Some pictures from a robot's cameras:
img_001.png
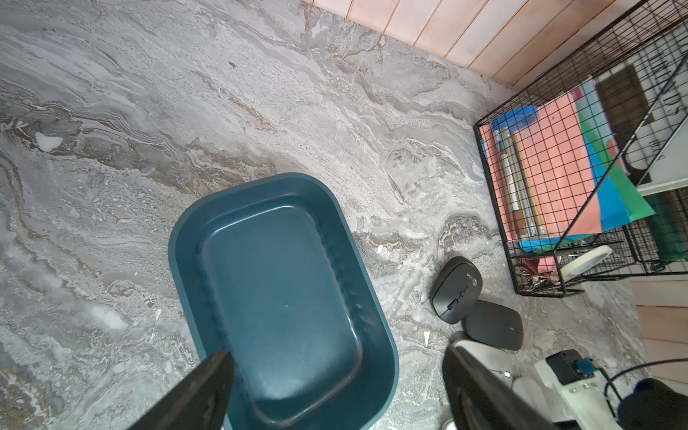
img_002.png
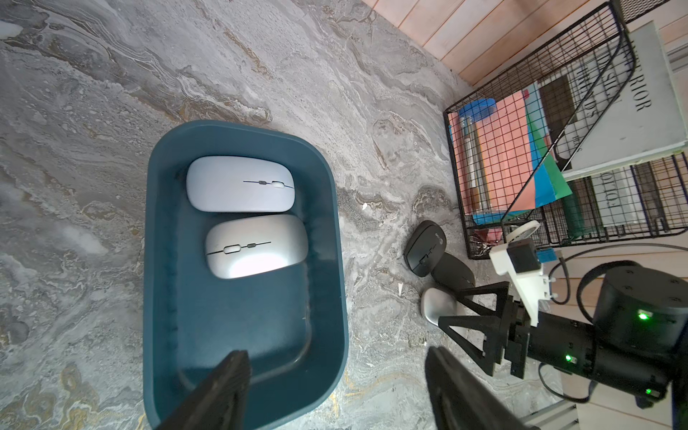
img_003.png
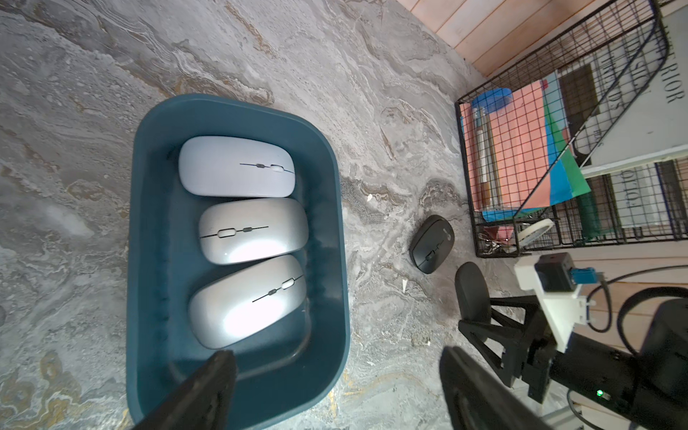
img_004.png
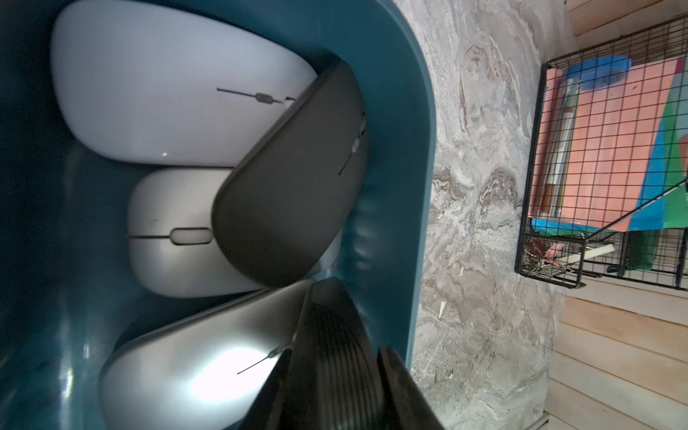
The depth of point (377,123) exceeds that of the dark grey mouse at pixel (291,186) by 0.051 metres.
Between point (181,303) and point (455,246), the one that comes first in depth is point (181,303).
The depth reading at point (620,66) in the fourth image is 0.309 metres.
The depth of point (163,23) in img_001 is 0.311 metres.
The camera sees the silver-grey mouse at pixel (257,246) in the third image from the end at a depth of 0.252 metres.
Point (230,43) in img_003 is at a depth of 0.278 metres.
